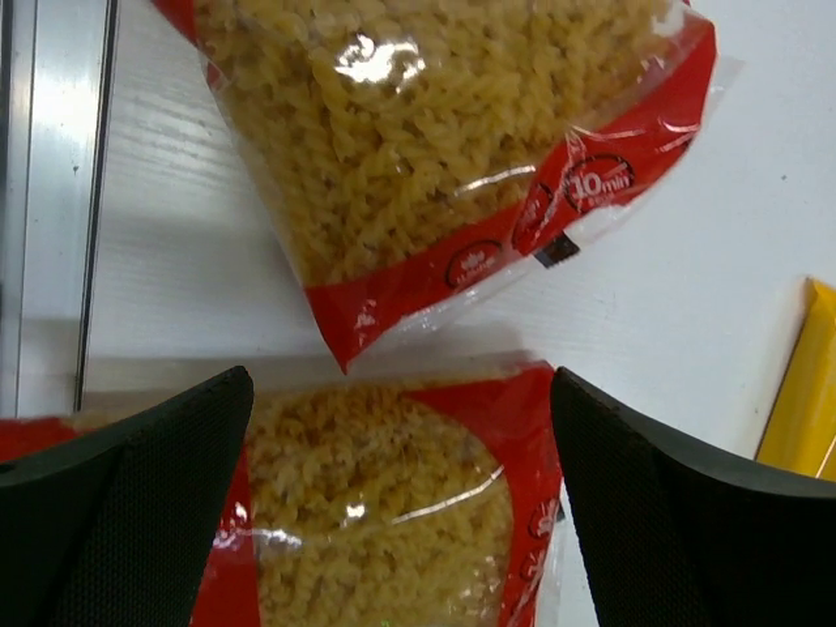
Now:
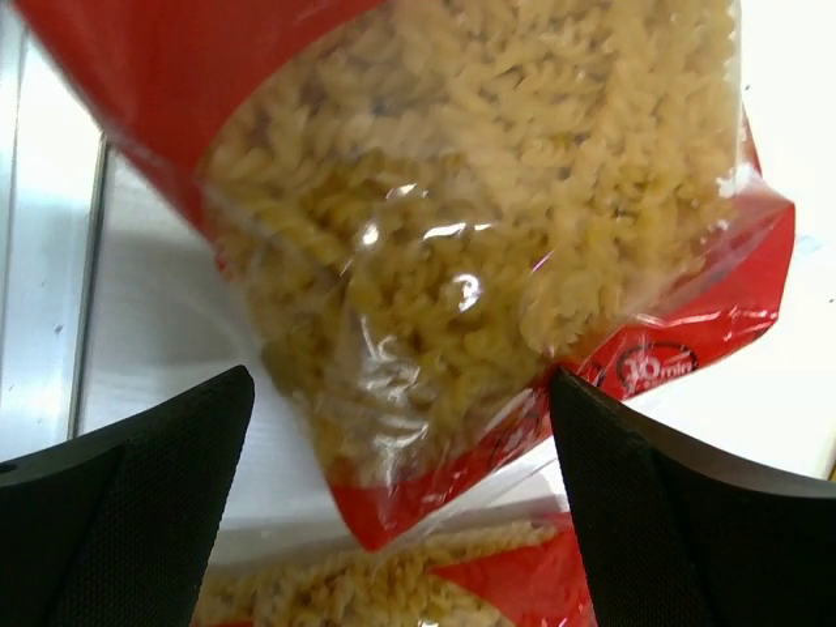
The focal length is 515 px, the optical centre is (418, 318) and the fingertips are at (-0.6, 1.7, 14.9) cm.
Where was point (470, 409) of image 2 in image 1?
[426, 205]
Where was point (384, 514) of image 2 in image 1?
[357, 313]
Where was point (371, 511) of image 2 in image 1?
[344, 315]
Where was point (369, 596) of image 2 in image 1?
[348, 412]
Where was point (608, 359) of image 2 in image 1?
[555, 185]
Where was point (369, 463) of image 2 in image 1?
[338, 262]
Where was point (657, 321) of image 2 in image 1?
[594, 134]
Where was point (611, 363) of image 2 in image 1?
[559, 189]
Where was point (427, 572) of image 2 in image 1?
[402, 396]
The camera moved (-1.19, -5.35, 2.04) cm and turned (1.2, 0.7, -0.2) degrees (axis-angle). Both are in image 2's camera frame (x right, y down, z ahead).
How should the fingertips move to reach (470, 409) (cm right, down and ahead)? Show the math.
In image 1: (426, 205)
Lens distortion: small
Without the rotation = (426, 205) rotated by (-1.2, -0.7, 0.2) degrees = (420, 216)
Parallax in y = 216 - 409 = -193 px
Pixels from centre = 216 - 318 = -102 px
Depth = (focal length * move down - pixels from centre * move ahead) / parallax = (515 * (-5.35) - (-102) * 2.04) / (-193) = (-2755.25 - (-208.08)) / (-193) = -2547.17 / (-193) = 13.2 cm
Right of the camera = (x - centre x) * depth / focal length = (470 - 418) * 13.2 / 515 = 1.3 cm
Down from the camera = (y - centre y) * depth / focal length = (409 - 318) * 13.2 / 515 = 2.3 cm
Offset = (right, down, depth) - fingertips = (1.3, 2.3, 13.2) - (-0.6, 1.7, 14.9) = (1.9, 0.6, -1.7) cm
If I closed now, would that point be between the fingertips? yes
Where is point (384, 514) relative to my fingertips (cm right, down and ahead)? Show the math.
In image 1: (357, 313)
Lens distortion: small
Without the rotation = (357, 313) rotated by (-1.2, -0.7, 0.2) degrees = (351, 324)
Parallax in y = 324 - 514 = -190 px
Pixels from centre = 324 - 318 = 6 px
Depth = (focal length * move down - pixels from centre * move ahead) / parallax = (515 * (-5.35) - 6 * 2.04) / (-190) = (-2755.25 - 12.24) / (-190) = -2767.49 / (-190) = 14.6 cm
Right of the camera = (x - centre x) * depth / focal length = (384 - 418) * 14.6 / 515 = -1.0 cm
Down from the camera = (y - centre y) * depth / focal length = (514 - 318) * 14.6 / 515 = 5.6 cm
Offset = (right, down, depth) - fingertips = (-1.0, 5.6, 14.6) - (-0.6, 1.7, 14.9) = (-0.4, 3.9, -0.3) cm
If I closed now, would that point be between the fingertips? no
